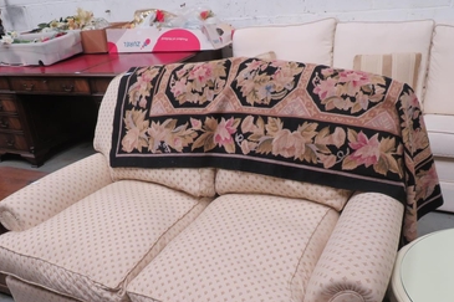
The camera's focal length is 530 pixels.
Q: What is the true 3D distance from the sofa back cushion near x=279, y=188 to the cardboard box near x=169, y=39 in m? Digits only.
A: 1.43
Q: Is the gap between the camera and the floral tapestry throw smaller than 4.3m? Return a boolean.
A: True
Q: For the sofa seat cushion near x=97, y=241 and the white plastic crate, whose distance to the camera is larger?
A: white plastic crate
